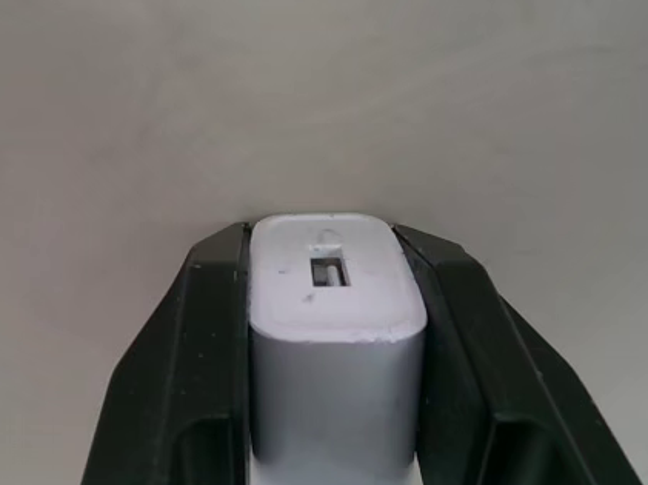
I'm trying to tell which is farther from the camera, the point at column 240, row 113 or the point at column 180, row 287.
The point at column 240, row 113 is farther.
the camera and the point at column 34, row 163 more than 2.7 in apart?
yes
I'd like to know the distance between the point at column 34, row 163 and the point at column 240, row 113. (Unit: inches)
That's roughly 1.4 in.
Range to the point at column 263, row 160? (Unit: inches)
Maybe 4.0 in.
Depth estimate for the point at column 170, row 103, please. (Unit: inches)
3.7 in.
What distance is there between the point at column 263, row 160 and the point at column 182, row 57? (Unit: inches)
Straight line: 0.8 in.
